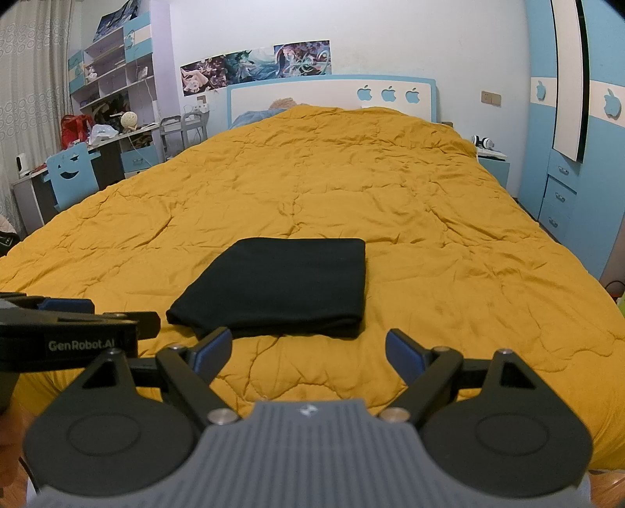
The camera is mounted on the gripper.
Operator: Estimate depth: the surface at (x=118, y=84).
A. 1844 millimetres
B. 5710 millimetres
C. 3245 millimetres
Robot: A
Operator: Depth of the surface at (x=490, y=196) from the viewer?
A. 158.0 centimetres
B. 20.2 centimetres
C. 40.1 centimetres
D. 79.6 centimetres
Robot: D
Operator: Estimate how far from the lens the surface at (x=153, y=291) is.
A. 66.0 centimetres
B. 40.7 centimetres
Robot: B
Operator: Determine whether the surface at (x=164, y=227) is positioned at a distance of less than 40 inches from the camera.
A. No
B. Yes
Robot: B
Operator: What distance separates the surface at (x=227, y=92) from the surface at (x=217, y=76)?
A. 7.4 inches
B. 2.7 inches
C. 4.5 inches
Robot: A
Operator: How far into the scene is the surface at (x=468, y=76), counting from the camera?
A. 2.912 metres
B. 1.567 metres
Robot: B
